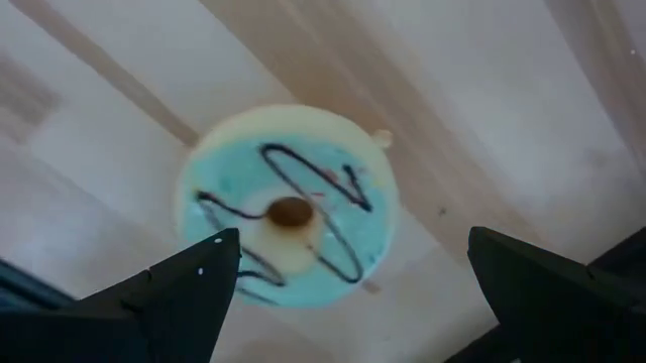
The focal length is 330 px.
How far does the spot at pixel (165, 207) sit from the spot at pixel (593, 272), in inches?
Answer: approx. 5.6in
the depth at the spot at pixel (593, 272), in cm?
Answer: approx. 7.2cm
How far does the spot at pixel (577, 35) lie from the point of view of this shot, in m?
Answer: approx. 0.124m
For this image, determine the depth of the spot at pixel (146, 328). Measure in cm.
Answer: approx. 6.0cm
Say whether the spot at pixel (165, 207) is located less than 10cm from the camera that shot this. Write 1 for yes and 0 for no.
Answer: 0
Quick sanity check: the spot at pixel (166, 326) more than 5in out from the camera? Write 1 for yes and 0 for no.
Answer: 0
